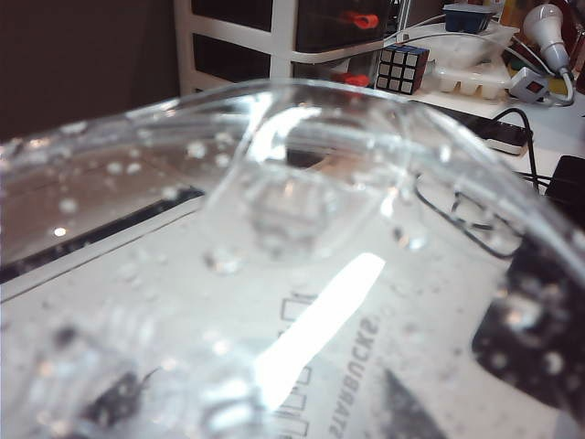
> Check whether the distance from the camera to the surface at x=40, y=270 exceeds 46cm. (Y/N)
N
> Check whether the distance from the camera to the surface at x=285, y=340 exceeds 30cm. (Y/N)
N
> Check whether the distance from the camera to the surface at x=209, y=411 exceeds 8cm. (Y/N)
Y
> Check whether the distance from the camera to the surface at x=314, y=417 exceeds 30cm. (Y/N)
N
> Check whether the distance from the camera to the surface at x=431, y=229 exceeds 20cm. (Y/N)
Y
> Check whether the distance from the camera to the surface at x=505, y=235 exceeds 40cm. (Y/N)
N
